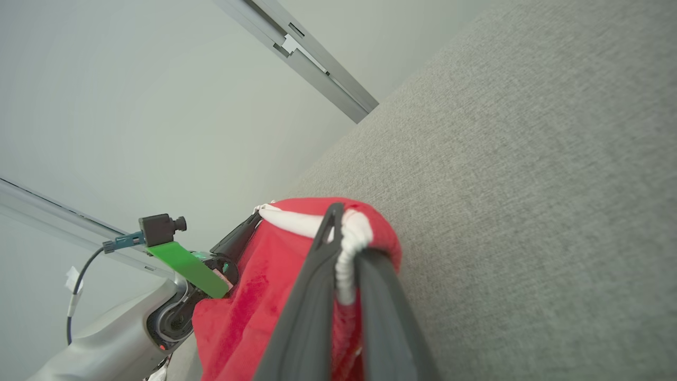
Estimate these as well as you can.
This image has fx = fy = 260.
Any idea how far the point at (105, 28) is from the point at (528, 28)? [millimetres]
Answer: approximately 748 millimetres
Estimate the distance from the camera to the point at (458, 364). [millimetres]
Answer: approximately 95 millimetres
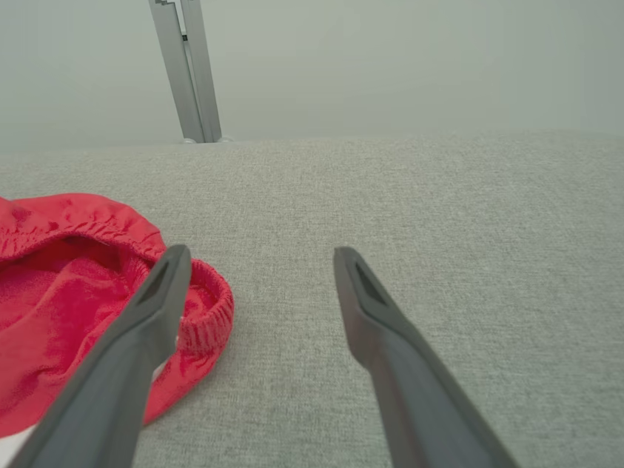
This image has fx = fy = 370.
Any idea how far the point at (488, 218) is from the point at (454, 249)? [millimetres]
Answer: approximately 42 millimetres
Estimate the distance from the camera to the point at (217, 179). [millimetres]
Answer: approximately 294 millimetres
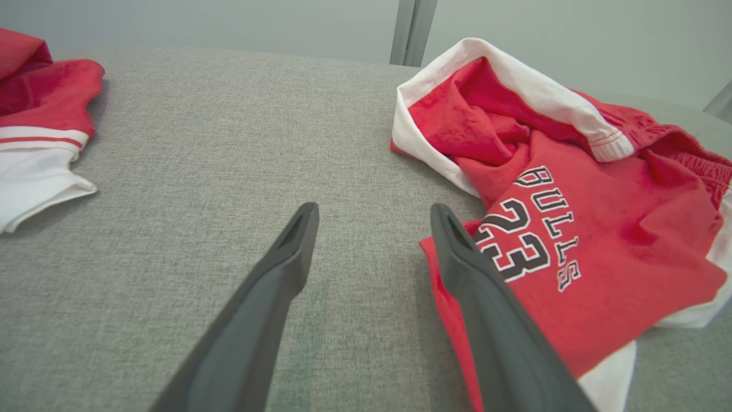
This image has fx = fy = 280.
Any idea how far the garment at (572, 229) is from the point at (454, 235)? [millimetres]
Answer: approximately 88 millimetres
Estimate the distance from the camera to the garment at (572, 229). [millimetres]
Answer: approximately 136 millimetres
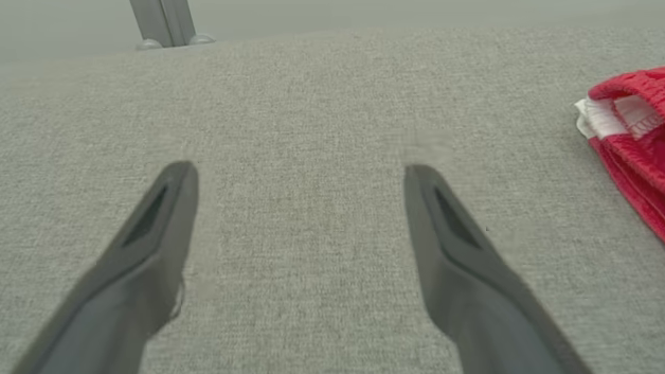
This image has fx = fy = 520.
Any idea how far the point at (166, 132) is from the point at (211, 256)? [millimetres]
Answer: approximately 98 millimetres
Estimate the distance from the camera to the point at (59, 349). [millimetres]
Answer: approximately 66 millimetres
